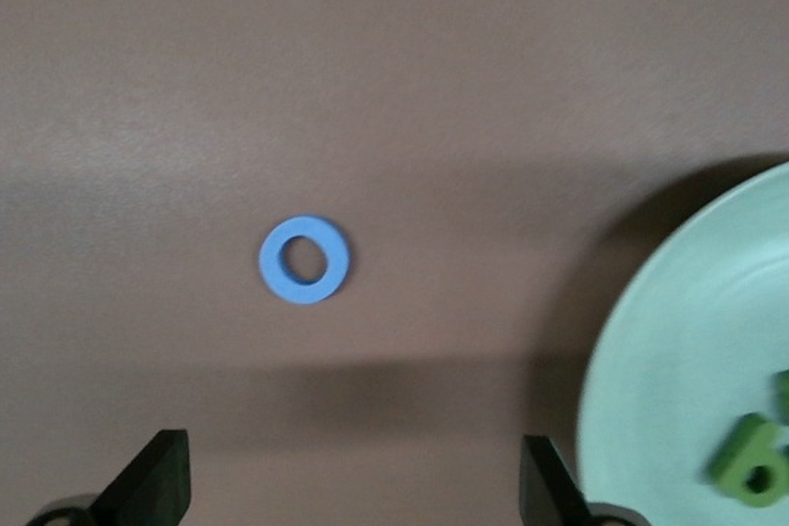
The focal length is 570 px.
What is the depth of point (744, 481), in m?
0.21
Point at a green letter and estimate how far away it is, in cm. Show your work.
Pixel: (750, 471)
Opposite edges: (735, 498), (776, 436)
Apparent size = √((776 − 735)² + (498 − 436)²) = 74 px
Real size ≈ 2.8 cm
Distance from the camera = focal length × real size / apparent size = 570 × 2.8 / 74 = 21.6 cm
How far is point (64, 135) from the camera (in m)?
0.21
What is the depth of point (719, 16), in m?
0.20
